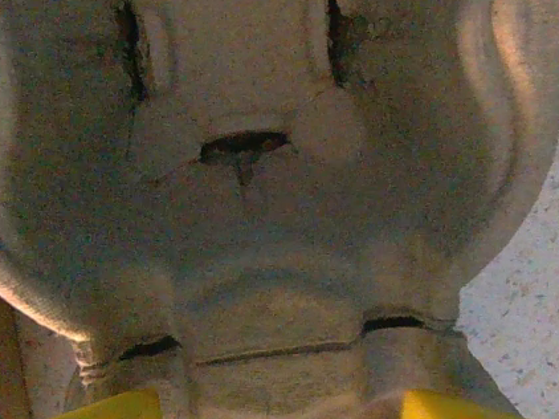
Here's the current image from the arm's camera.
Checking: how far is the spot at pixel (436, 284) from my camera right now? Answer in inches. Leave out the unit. 3.8
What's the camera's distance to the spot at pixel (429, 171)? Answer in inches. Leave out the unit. 3.9
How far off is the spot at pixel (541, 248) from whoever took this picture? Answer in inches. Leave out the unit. 7.5
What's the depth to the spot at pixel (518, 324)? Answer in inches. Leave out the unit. 7.7
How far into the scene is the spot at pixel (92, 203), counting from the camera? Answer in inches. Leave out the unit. 3.9
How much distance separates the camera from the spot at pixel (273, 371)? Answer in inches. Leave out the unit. 3.8
